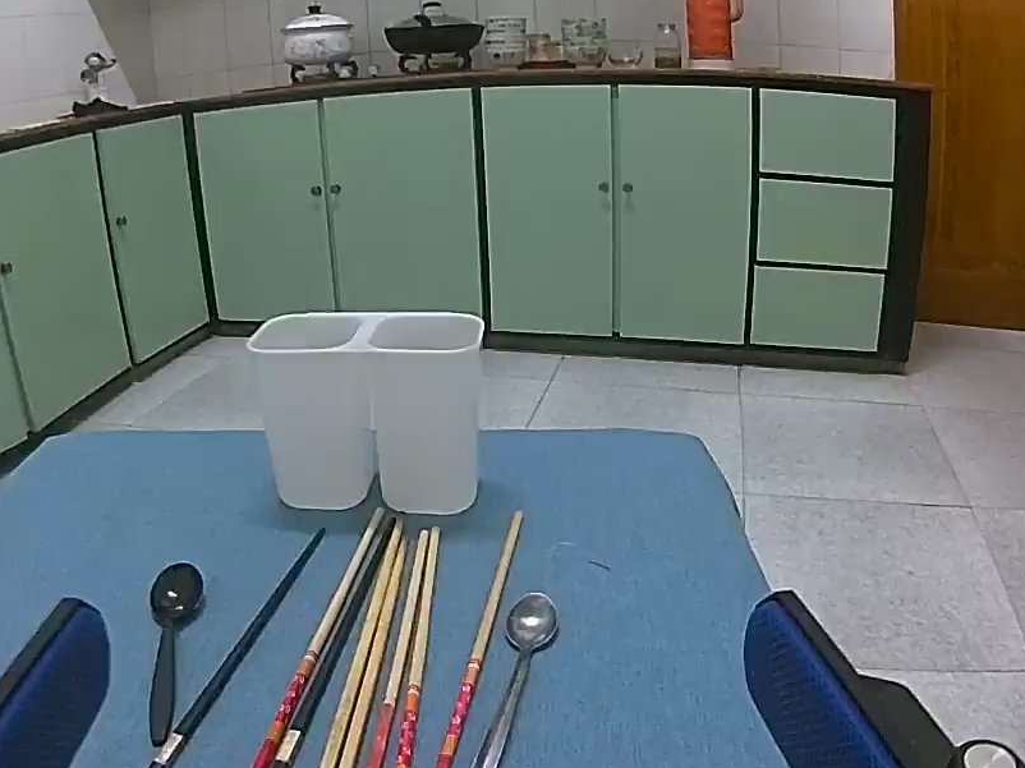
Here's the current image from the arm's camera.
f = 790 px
A tight bounding box around the dark chopstick at (x=211, y=690) must grow to also include the red-ended chopstick at (x=495, y=592). Which side edge has to be pushed outward, the left or right one?
A) left
B) right
Answer: B) right
Which one, the red-ended chopstick at (x=495, y=592) or the dark chopstick at (x=211, y=690), is not the leftmost of the two?
A) the red-ended chopstick
B) the dark chopstick
Answer: A) the red-ended chopstick
